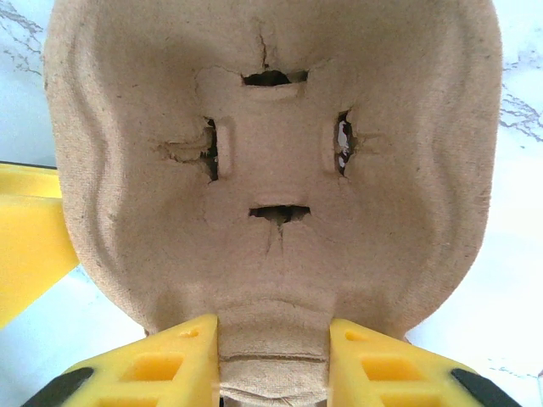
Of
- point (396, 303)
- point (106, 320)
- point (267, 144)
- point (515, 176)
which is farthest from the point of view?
point (106, 320)

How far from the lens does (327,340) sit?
8.3 centimetres

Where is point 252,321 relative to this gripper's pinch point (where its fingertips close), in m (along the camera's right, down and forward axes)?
(-0.006, -0.006, -0.006)

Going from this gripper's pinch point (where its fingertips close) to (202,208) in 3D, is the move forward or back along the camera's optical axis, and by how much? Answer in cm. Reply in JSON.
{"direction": "forward", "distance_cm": 1.9}

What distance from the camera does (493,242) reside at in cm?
15.2

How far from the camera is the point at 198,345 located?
0.07 metres

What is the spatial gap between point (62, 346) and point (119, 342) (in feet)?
0.12

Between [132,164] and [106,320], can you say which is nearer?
[132,164]

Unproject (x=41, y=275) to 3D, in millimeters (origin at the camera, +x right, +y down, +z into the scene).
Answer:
(-59, 18, 84)

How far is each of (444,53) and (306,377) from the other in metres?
0.09

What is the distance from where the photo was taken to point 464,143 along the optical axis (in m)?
0.08

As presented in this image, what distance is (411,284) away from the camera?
85mm

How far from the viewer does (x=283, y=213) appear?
120mm

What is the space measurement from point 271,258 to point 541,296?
0.14 metres

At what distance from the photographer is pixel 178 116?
105mm

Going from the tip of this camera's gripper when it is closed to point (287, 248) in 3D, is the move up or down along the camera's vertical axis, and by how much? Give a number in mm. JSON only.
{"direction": "up", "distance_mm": 24}

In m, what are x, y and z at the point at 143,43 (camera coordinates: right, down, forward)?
(-0.034, -0.043, 0.088)

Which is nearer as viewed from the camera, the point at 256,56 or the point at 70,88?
the point at 70,88

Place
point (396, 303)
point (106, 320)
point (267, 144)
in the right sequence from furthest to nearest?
point (106, 320)
point (267, 144)
point (396, 303)

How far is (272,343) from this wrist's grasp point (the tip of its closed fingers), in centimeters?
0.7

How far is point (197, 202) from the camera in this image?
0.11m

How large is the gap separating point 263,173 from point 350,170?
0.099 feet

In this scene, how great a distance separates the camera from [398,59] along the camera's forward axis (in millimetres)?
84

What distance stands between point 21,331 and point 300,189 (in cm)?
20.0

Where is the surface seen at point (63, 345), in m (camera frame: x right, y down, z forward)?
(-0.125, 0.084, 0.199)

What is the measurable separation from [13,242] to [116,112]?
0.130ft
